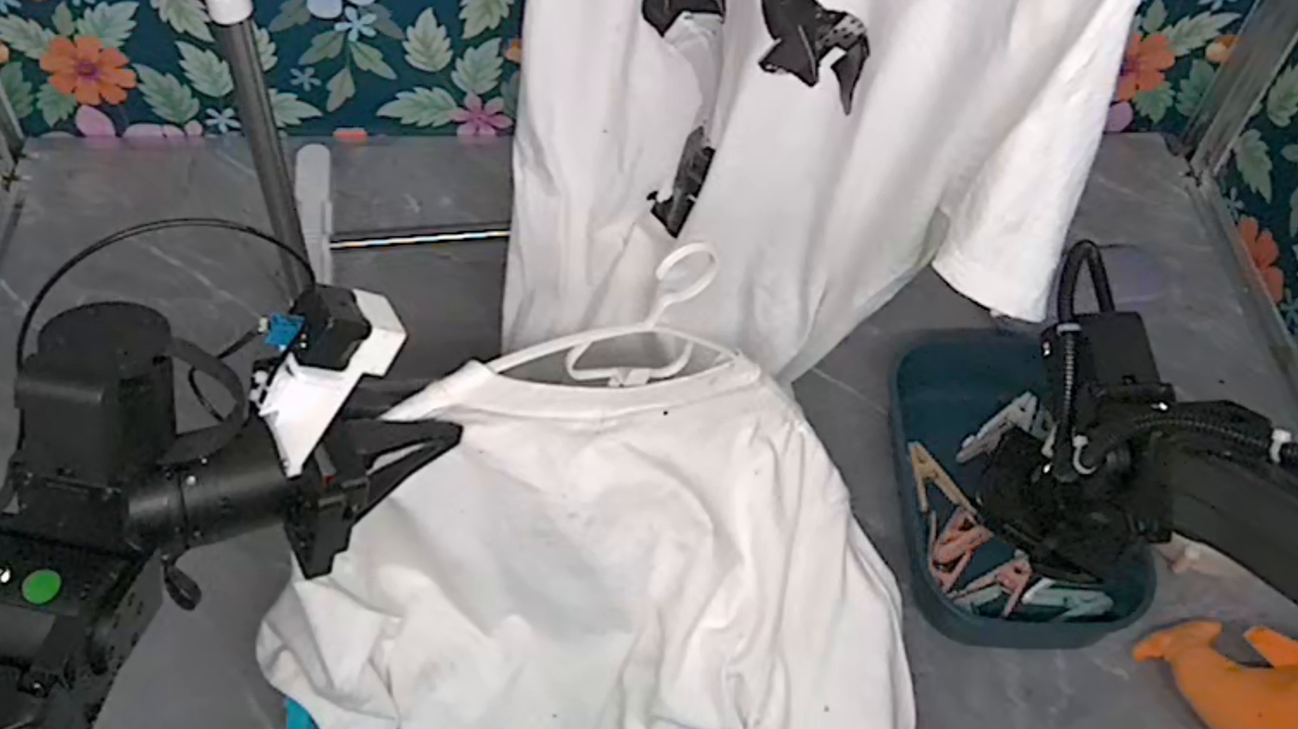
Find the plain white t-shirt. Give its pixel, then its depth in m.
(630, 562), 0.755 m
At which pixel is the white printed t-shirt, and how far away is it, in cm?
(816, 6), 76.8 cm
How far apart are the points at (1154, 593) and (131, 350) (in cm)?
71.5
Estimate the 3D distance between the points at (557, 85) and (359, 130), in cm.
36.2
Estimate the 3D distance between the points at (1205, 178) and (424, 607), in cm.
92.8
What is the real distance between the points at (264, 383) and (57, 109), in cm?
75.8
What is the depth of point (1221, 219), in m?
1.227
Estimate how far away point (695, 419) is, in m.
0.767
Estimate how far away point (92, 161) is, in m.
1.239
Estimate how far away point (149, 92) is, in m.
1.214
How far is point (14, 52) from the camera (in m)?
1.179
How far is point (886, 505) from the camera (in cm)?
97.9
